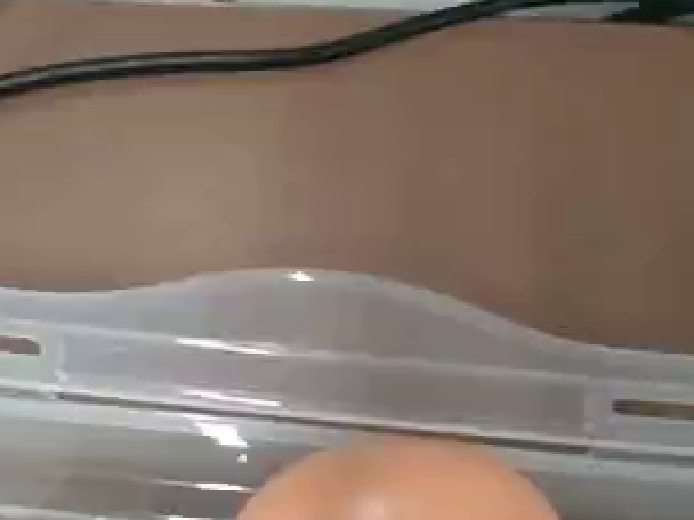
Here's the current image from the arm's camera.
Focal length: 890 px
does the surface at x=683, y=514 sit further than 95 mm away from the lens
yes
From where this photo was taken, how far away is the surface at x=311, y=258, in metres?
That's 0.204 m.
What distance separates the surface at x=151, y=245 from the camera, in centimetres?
The surface at x=151, y=245 sits about 20.7 cm away.
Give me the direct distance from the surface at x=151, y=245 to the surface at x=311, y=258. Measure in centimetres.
That's roughly 3.7 cm.
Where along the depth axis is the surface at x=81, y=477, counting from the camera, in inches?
Roughly 7.1 in.
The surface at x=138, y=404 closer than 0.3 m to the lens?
yes
